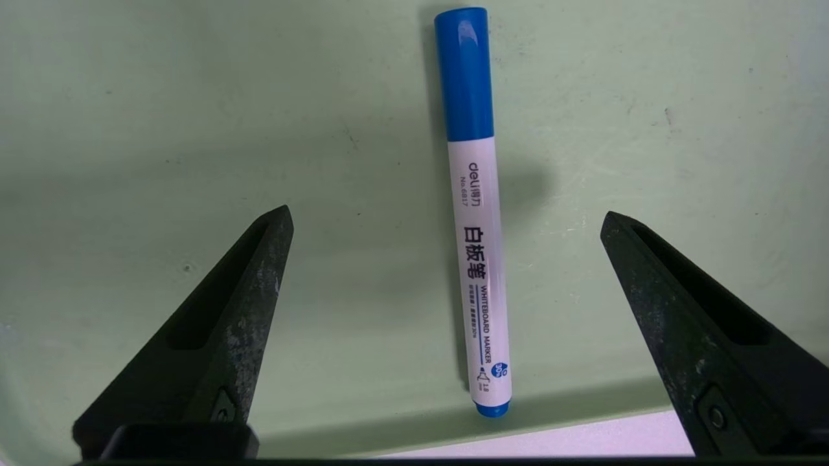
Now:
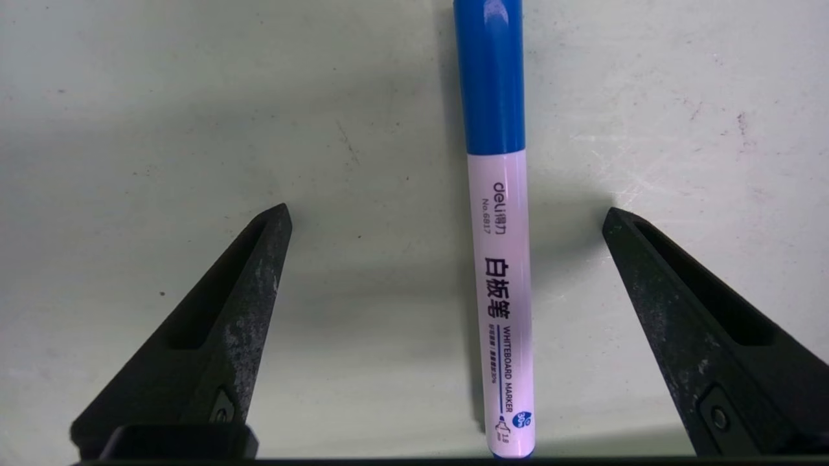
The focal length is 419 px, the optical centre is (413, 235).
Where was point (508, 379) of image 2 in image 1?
[486, 333]
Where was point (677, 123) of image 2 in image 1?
[617, 116]
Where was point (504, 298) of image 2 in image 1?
[480, 260]
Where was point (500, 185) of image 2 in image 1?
[474, 165]
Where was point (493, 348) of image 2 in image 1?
[473, 306]
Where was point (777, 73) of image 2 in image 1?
[691, 76]
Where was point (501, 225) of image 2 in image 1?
[476, 198]
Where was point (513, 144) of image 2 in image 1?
[484, 131]
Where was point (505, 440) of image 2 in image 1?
[486, 389]
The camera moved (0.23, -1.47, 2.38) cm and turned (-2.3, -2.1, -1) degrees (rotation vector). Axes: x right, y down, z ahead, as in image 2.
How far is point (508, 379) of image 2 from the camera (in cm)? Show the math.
In image 1: (486, 333)
Lens distortion: small
With the camera's turn undone = (486, 333) rotated by (2.3, 2.1, 1) degrees = (500, 317)
Parallax in y = 317 − 379 = -62 px
Pixels from centre = 317 − 235 = 82 px
Depth = (focal length × move down − pixels from centre × move ahead) / parallax = (419 × (-1.47) − 82 × 2.38) / (-62) = (-615.93 − 195.16) / (-62) = -811.09 / (-62) = 13.1 cm
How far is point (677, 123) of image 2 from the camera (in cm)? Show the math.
In image 1: (617, 116)
Lens distortion: small
With the camera's turn undone = (617, 116) rotated by (2.3, 2.1, 1) degrees = (641, 99)
Parallax in x = 641 − 677 = -36 px
Pixels from centre = 641 − 413 = 228 px
Depth = (focal length × move right − pixels from centre × move ahead) / parallax = (419 × 0.23 − 228 × 2.38) / (-36) = (96.37 − 542.64) / (-36) = -446.27 / (-36) = 12.4 cm
